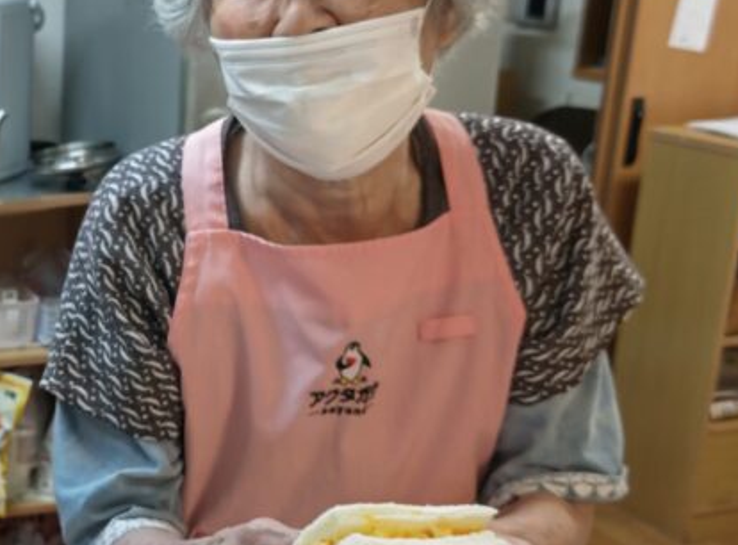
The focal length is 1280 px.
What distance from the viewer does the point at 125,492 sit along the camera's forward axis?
3.87ft

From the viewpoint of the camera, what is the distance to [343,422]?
4.27 feet

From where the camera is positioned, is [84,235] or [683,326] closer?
[84,235]

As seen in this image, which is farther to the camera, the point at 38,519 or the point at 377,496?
the point at 38,519

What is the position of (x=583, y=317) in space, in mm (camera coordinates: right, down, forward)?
(218, 48, 1378)

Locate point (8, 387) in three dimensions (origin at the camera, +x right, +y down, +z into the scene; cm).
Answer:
(-75, 24, 258)

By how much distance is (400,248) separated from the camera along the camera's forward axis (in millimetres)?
1303

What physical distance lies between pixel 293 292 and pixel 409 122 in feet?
0.66

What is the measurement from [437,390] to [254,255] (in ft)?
0.80

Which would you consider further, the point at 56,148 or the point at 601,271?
the point at 56,148

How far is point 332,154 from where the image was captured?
1246 mm

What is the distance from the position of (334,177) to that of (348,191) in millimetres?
55

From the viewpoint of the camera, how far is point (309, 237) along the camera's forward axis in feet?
4.29

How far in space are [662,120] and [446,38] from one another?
246 cm

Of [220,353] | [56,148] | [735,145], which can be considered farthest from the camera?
[735,145]

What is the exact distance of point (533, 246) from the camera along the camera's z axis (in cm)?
137

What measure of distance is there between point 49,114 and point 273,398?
81.3 inches

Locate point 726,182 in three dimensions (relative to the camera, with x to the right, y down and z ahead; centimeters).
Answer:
(90, -23, 346)

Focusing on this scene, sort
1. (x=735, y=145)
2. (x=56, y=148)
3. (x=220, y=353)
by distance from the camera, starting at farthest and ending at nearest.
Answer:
(x=735, y=145) → (x=56, y=148) → (x=220, y=353)

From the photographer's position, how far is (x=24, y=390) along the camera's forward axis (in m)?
2.56

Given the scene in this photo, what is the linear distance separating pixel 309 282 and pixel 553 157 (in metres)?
0.32

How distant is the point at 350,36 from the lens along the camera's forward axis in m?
1.22

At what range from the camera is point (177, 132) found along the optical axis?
8.48 feet
